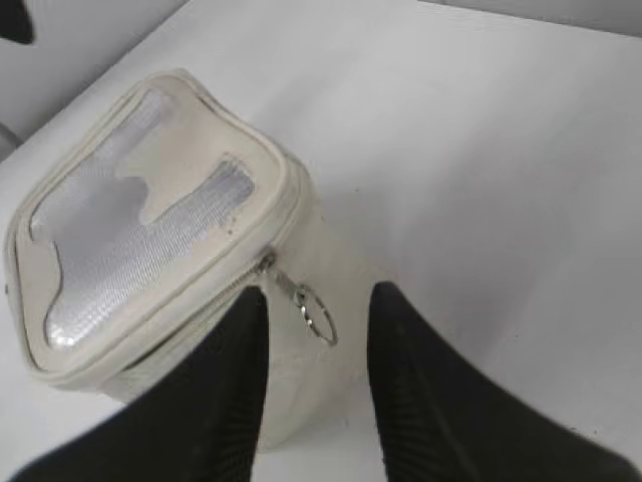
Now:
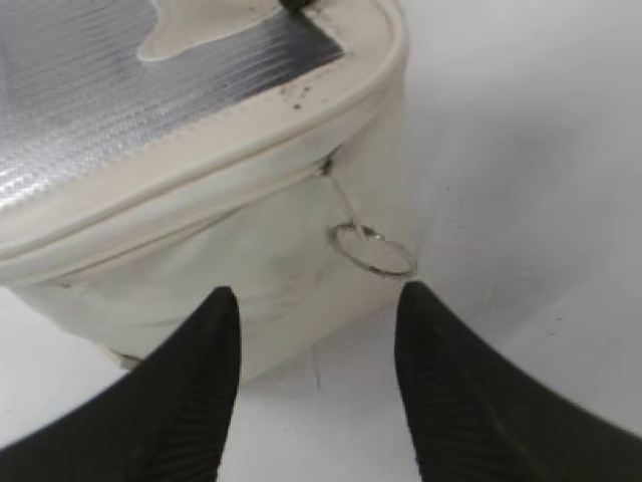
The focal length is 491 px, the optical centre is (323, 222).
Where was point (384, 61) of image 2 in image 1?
[276, 189]
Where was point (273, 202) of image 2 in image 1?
[235, 295]
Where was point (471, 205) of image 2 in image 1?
[431, 252]
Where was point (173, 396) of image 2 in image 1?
on the gripper
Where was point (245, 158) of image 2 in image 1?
[204, 272]
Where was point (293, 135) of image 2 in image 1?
[229, 250]
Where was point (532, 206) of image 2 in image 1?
[478, 239]
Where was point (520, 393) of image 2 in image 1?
on the gripper
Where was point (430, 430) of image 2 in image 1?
on the gripper
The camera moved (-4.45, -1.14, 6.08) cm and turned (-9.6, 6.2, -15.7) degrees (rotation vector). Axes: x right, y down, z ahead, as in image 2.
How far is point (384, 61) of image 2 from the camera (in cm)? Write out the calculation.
Match in image 1: (276, 189)
Lens distortion: small
Corrected for the turn = (276, 189) rotated by (9.6, -6.2, 15.7) degrees = (243, 85)
Disparity in x = 243 - 384 = -141 px
Pixels from centre = 243 - 323 = -80 px
Depth = (focal length * move right - pixels from centre * move ahead) / disparity = (491 * (-4.45) - (-80) * 6.08) / (-141) = (-2184.95 - (-486.4)) / (-141) = -1698.55 / (-141) = 12.0 cm
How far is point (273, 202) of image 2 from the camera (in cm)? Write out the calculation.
Match in image 1: (235, 295)
Lens distortion: small
Corrected for the turn = (235, 295) rotated by (9.6, -6.2, 15.7) degrees = (174, 180)
Disparity in x = 174 - 273 = -99 px
Pixels from centre = 174 - 323 = -149 px
Depth = (focal length * move right - pixels from centre * move ahead) / disparity = (491 * (-4.45) - (-149) * 6.08) / (-99) = (-2184.95 - (-905.92)) / (-99) = -1279.03 / (-99) = 12.9 cm
